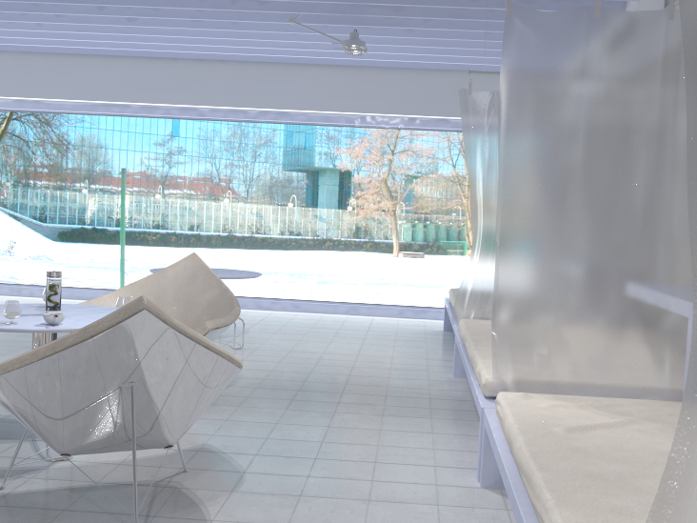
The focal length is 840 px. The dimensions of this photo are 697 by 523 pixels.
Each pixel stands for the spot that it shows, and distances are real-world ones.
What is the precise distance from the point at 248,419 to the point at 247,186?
630 cm

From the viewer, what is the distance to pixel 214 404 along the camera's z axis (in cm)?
443

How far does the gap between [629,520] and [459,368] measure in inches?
143

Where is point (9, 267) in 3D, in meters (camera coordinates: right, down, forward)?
(-4.14, 0.07, 10.46)

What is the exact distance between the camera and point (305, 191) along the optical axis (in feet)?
33.2

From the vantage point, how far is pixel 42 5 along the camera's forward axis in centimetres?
663

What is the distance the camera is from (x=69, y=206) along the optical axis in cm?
1036

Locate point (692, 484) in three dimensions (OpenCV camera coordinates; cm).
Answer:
(46, 30, 111)

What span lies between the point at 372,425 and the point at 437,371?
160cm

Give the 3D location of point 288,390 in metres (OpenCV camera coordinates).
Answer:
(-0.35, 0.74, 4.85)

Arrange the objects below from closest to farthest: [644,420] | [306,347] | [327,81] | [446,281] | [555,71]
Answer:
1. [644,420]
2. [555,71]
3. [306,347]
4. [327,81]
5. [446,281]

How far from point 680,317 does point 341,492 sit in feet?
4.80

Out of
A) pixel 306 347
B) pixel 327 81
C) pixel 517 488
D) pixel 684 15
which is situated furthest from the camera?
pixel 327 81

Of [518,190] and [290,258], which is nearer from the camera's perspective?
[518,190]

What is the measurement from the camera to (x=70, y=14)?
6.65 m

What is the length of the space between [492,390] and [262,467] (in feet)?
3.21

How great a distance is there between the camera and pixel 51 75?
8474mm

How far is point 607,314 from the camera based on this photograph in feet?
10.6

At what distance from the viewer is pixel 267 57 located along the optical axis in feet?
27.1

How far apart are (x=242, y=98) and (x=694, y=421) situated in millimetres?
7588

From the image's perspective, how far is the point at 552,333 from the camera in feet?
10.6

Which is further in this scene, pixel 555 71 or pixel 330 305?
pixel 330 305

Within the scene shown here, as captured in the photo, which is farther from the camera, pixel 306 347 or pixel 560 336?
pixel 306 347
